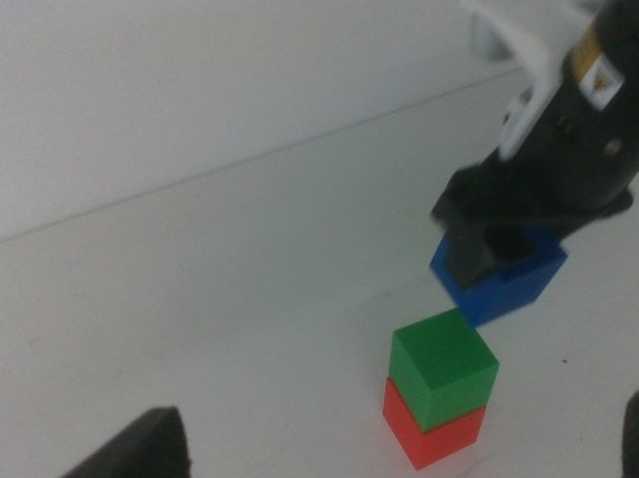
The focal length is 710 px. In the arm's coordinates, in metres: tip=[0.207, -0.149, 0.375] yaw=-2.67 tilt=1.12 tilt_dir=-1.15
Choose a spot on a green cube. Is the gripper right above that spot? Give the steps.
Green cube: pixel (443, 364)
Going straight down, the gripper lands: below the image
Gap right in the image: about 0.051 m
Gap up in the image: about 0.199 m
Image right, in the arm's axes = (cos(yaw), sin(yaw)) = (cos(-2.67), sin(-2.67)) = (-0.891, -0.454)
Image up, in the arm's axes = (-sin(yaw), cos(yaw)) = (0.454, -0.891)
Move = gap right * image right + gap up * image up = 0.051 * (-0.891, -0.454) + 0.199 * (0.454, -0.891) = (0.045, -0.200) m
Goal = tip + move = (0.207, -0.149) + (0.045, -0.200) = (0.252, -0.349) m
Distance to move = sqrt(0.045^2 + (-0.200)^2) = 0.205 m
Lined up (within 0.02 m)? 0.205 >= 0.02, so no
